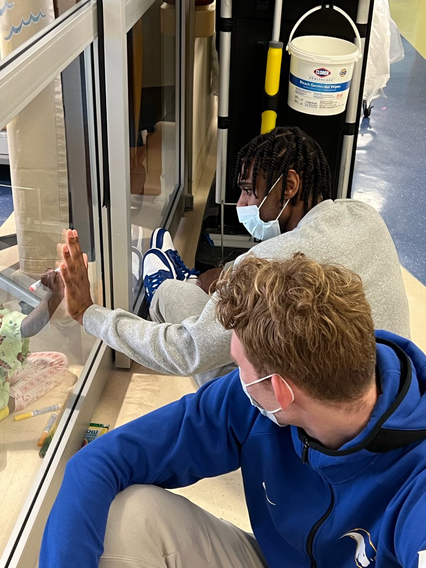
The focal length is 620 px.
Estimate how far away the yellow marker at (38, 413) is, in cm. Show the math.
Opposite edges: (14, 419), (62, 406)
Real size across the line of sight: about 12.7 cm
Apparent size = sqrt((62 - 14)^2 + (419 - 406)^2) = 50 px
Distance = focal length * real size / apparent size = 620 * 12.7 / 50 = 157.5 cm
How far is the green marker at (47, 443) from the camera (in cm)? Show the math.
Opposite edges: (54, 424), (40, 458)
Real size across the line of sight: about 9.7 cm
Apparent size = sqrt((54 - 40)^2 + (458 - 424)^2) = 37 px
Distance = focal length * real size / apparent size = 620 * 9.7 / 37 = 162.5 cm
